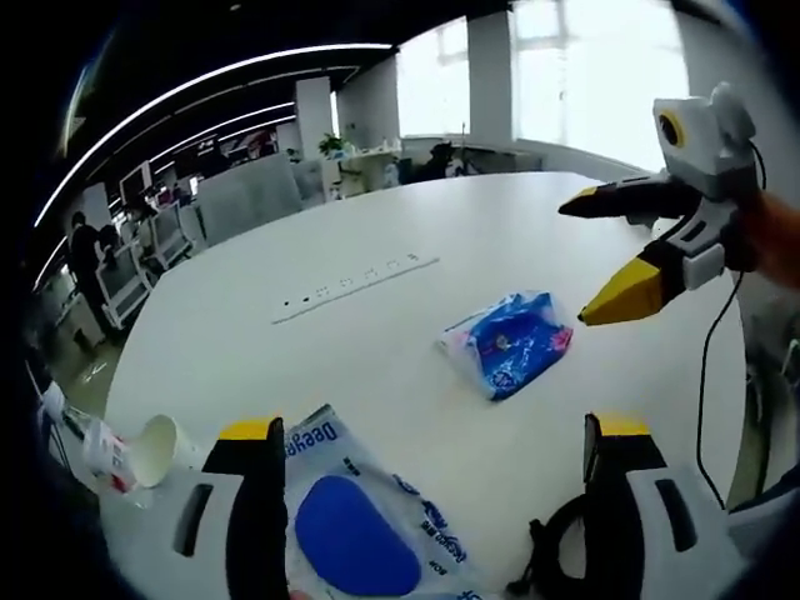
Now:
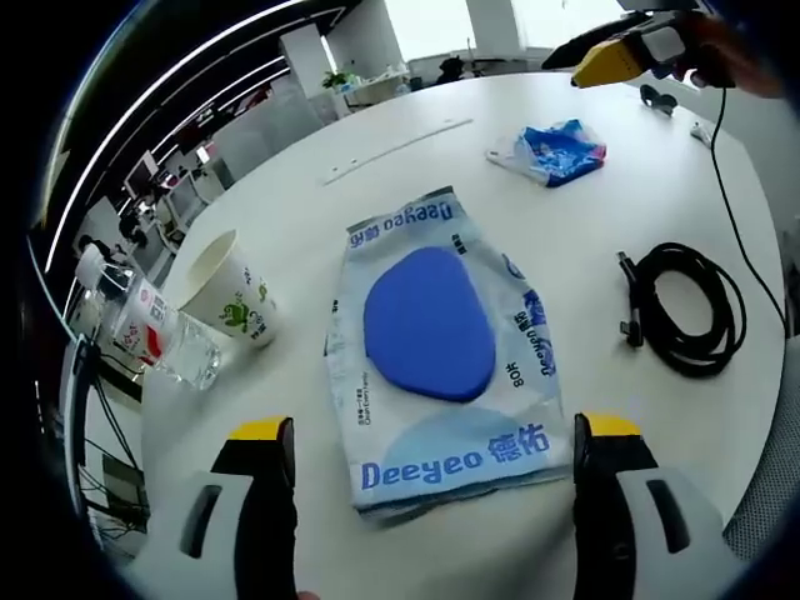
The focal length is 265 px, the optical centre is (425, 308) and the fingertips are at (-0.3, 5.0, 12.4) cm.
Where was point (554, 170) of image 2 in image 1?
[503, 379]
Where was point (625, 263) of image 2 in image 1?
[533, 532]
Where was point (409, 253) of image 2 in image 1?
[313, 484]
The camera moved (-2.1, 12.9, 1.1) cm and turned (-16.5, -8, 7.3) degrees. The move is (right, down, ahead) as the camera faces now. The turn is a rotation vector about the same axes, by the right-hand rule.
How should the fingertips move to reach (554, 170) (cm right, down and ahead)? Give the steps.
In image 1: (503, 379)
Lens distortion: too large to triangulate
Depth by eye: about 22.6 cm
Right of the camera: about 13.4 cm
Down from the camera: about -14.4 cm
From the fingertips = (right, down, depth) - fingertips = (13.4, -14.4, 22.6) - (-0.3, 5.0, 12.4) = (13.7, -19.4, 10.2) cm
Is that point where the fingertips would close? no
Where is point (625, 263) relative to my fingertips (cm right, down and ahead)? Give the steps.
In image 1: (533, 532)
Lens distortion: too large to triangulate
Depth by eye: about 13.2 cm
Right of the camera: about 12.7 cm
Down from the camera: about -2.9 cm
From the fingertips = (right, down, depth) - fingertips = (12.7, -2.9, 13.2) - (-0.3, 5.0, 12.4) = (13.0, -7.9, 0.8) cm
Is that point where the fingertips would close? no
